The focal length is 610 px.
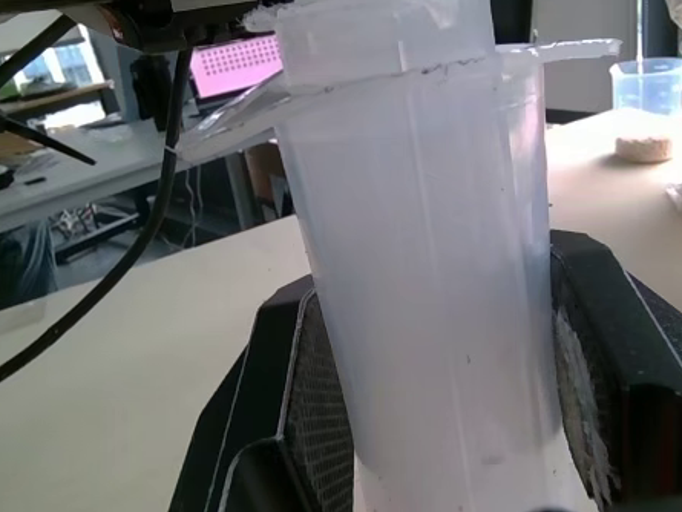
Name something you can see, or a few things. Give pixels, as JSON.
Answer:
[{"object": "thick clear barrel", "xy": [428, 321]}]

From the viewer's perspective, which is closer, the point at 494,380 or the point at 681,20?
the point at 494,380

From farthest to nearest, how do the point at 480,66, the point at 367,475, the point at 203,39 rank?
the point at 203,39
the point at 367,475
the point at 480,66

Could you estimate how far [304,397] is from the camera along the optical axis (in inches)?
2.88

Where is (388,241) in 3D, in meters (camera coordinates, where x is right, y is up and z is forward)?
(0.006, 0.002, 0.074)

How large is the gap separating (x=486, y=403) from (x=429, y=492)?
0.056 ft

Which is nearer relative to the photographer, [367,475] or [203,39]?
[367,475]

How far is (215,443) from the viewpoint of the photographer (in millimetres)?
64

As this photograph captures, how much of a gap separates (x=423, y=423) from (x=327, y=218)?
32 mm

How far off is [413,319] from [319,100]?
30 mm

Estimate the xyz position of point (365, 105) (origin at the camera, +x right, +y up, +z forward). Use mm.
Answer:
(3, 17, 69)

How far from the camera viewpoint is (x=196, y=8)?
0.115 m

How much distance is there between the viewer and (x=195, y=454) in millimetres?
64

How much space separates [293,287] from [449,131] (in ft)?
0.119

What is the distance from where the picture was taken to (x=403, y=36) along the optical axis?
0.067 meters

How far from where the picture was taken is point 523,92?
71 millimetres

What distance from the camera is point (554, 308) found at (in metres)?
0.082

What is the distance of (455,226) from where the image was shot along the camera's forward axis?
0.073 meters
